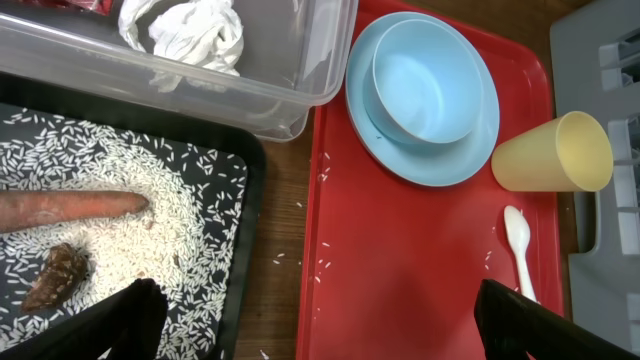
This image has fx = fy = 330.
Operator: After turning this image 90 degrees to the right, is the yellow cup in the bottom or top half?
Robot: bottom
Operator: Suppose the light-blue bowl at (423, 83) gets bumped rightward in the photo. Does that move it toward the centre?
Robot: no
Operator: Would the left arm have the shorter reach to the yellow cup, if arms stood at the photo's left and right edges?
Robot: no
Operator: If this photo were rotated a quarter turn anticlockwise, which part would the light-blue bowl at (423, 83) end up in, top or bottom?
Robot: top
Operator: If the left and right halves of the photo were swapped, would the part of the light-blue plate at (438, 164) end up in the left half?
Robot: yes
